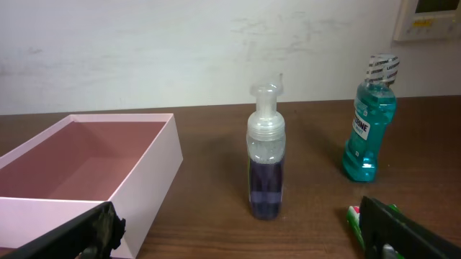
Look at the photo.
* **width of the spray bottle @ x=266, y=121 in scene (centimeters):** 4.1
